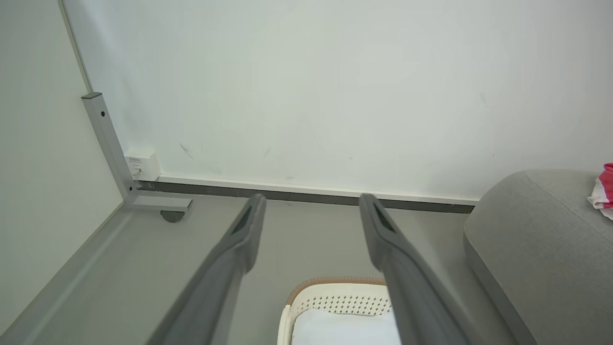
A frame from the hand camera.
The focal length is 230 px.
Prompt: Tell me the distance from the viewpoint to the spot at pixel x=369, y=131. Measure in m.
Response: It's 0.731 meters away.

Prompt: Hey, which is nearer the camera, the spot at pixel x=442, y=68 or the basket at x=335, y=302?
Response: The nearer one is the basket at x=335, y=302.

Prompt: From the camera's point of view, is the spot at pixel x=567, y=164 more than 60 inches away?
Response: Nope

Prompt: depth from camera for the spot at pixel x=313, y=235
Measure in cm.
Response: Roughly 75.4 centimeters.

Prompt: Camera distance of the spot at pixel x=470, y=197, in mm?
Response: I'd estimate 878 millimeters.

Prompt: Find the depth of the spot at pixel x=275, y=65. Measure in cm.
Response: About 62.5 centimeters.

